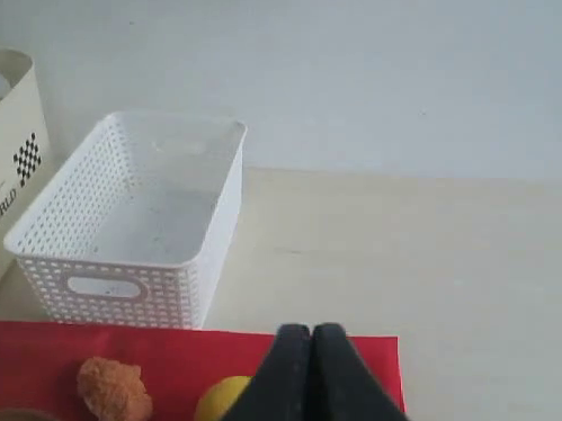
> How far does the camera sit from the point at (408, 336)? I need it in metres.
Maybe 0.454 m.
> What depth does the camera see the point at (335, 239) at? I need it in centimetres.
The camera is 55.1 cm from the point at (335, 239).
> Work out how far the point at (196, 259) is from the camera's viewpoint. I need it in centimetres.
About 39.9 cm.
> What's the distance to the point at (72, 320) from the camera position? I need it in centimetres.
It's 45.6 cm away.
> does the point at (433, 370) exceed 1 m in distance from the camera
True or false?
false
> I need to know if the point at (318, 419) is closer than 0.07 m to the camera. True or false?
false
